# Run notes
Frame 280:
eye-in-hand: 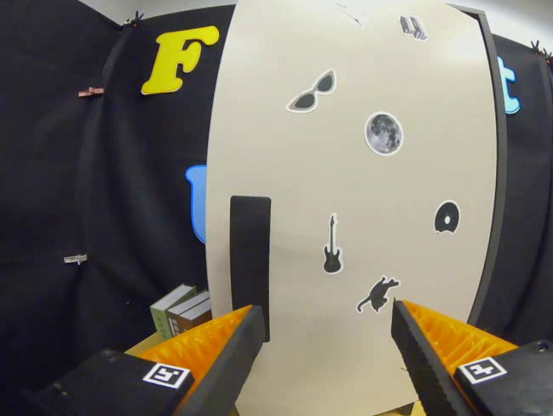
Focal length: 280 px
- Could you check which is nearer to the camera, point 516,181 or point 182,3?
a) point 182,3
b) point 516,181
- b
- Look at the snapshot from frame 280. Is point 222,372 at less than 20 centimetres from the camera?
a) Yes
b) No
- a
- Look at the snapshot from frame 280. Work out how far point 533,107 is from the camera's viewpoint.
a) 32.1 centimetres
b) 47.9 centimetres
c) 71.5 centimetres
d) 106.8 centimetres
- c
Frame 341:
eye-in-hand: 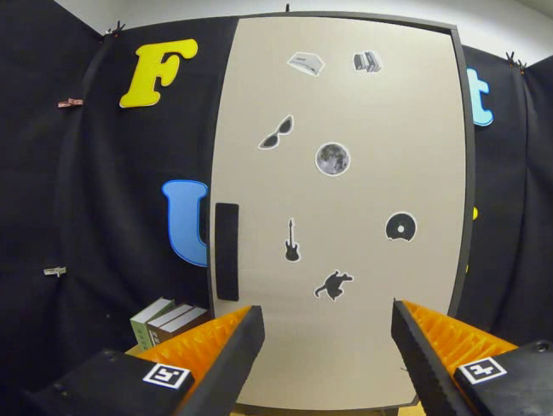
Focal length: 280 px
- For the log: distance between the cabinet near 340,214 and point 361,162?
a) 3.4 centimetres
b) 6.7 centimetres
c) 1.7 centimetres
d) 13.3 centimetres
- b
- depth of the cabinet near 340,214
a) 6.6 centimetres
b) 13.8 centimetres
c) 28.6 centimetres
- c
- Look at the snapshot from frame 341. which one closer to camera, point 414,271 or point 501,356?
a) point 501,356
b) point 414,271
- a
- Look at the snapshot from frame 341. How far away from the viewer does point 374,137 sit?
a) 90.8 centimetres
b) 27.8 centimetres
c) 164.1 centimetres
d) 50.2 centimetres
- b
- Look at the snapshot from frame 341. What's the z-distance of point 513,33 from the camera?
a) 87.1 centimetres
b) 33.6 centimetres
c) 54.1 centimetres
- a
